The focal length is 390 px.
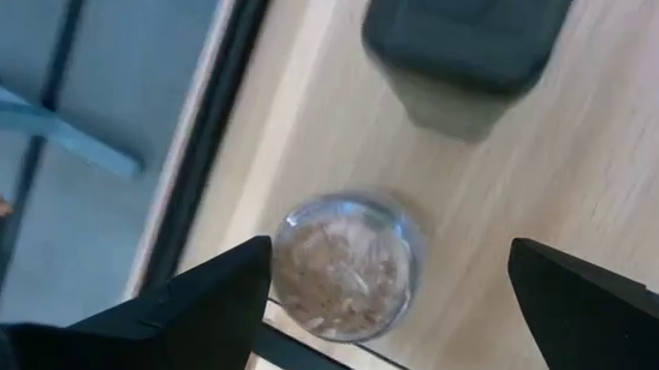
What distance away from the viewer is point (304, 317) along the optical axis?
0.339 feet

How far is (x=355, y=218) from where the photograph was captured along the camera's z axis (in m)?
0.100

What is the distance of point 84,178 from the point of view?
133.9 cm

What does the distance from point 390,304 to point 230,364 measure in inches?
1.61

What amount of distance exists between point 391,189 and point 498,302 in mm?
56

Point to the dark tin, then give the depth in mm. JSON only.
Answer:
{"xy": [470, 33], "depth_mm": 62}

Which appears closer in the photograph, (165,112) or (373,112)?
(373,112)

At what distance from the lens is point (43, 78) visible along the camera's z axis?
1.397 meters

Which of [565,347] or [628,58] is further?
[628,58]

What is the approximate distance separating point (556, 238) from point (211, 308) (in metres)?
0.116

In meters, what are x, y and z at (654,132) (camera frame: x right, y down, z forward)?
(0.106, -0.017, 0.119)

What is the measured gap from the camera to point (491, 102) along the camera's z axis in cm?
6.7

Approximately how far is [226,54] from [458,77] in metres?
0.299

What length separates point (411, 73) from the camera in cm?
6.7

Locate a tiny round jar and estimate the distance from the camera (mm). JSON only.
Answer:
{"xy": [349, 264], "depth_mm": 99}

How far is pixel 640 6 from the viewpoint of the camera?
0.119 metres

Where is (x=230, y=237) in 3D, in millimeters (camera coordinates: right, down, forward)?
(-84, 45, 337)

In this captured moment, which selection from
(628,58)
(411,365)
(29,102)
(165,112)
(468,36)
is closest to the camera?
(468,36)

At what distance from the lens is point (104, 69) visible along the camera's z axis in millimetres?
1323
